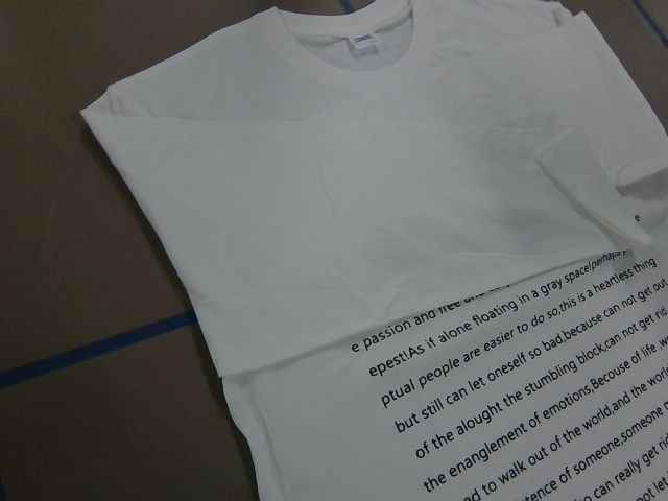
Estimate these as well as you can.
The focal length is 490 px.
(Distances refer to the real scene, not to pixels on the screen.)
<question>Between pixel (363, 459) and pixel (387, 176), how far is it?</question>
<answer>23.3 cm</answer>
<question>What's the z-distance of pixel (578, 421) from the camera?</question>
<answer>39.0 cm</answer>
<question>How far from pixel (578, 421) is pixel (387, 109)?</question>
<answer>31.9 cm</answer>
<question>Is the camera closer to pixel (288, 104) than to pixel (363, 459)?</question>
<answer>No</answer>
